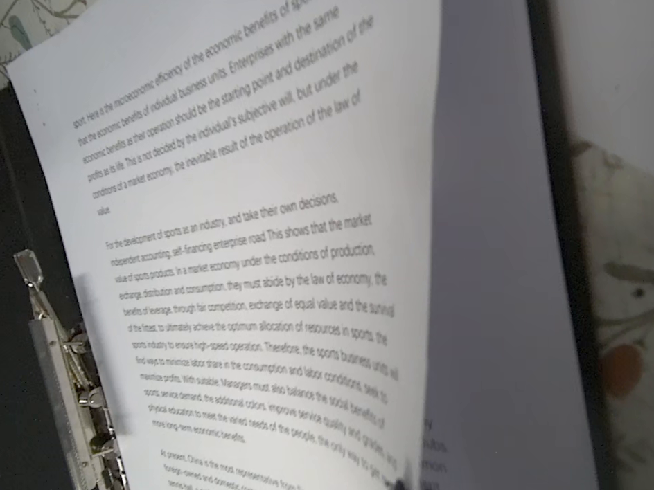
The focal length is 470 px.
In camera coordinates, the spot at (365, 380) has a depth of 124 mm.
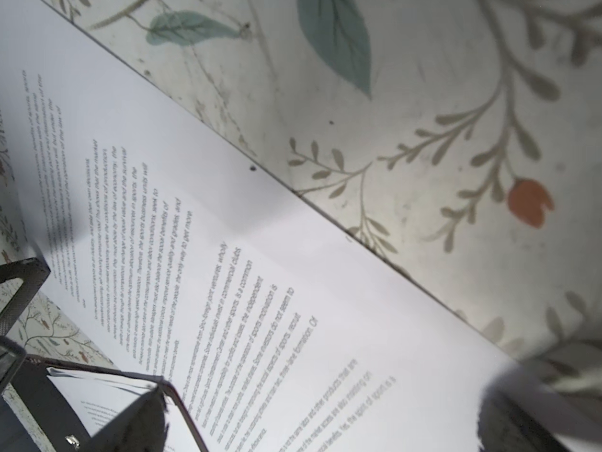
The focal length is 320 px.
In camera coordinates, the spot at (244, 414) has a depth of 172 mm.
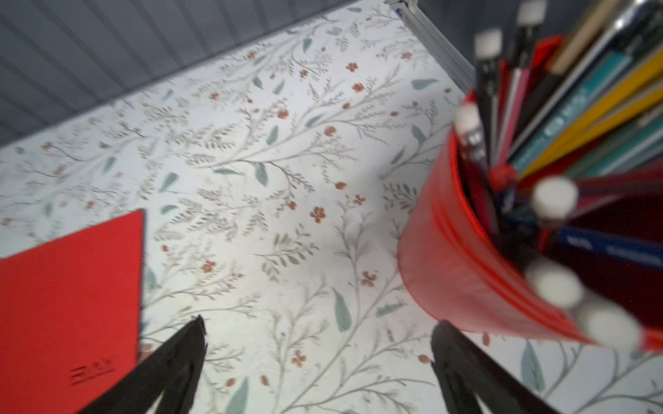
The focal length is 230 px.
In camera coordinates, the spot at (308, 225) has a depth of 247 mm.
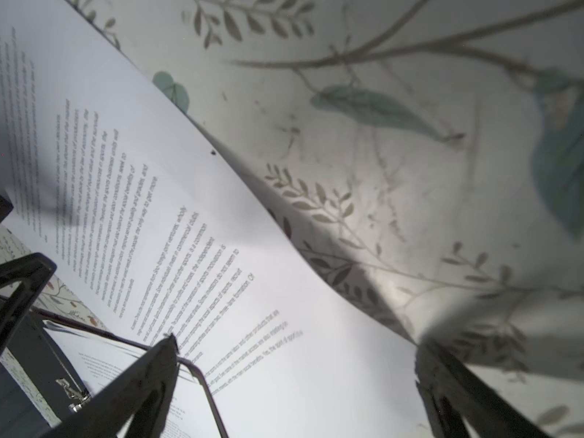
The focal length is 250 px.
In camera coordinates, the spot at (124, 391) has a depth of 69 mm.
